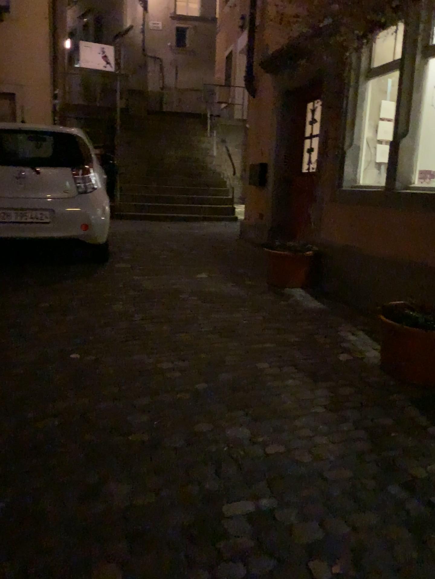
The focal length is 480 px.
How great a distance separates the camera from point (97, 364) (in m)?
2.91

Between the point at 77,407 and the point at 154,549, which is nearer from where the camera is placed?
the point at 154,549

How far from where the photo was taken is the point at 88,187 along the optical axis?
4.88 metres

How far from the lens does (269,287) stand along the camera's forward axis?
15.0ft

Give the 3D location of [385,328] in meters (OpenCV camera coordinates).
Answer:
(0.99, 0.26, 2.82)

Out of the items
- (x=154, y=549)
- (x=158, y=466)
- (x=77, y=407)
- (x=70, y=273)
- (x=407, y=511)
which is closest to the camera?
(x=154, y=549)

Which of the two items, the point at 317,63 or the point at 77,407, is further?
the point at 317,63

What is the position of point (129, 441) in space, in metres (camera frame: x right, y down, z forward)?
(-0.40, 0.72, 2.18)

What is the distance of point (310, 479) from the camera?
6.42 ft

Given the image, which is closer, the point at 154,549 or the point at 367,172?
the point at 154,549

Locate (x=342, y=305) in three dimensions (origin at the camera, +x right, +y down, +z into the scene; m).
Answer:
(1.08, 0.19, 4.14)

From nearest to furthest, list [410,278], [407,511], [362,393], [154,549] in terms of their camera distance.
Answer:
[154,549] → [407,511] → [362,393] → [410,278]

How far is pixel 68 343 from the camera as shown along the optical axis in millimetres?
3191

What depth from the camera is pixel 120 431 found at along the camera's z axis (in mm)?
2246

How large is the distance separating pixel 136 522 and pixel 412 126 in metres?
3.12

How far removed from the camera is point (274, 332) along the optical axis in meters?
3.49

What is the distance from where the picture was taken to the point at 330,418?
7.89 feet

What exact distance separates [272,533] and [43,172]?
4073 millimetres

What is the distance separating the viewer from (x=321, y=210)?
4727 millimetres

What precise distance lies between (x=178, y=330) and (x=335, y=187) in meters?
2.15

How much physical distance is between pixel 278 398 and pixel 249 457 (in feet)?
1.84

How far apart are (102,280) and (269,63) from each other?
2476mm

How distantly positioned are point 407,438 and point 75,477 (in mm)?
1492
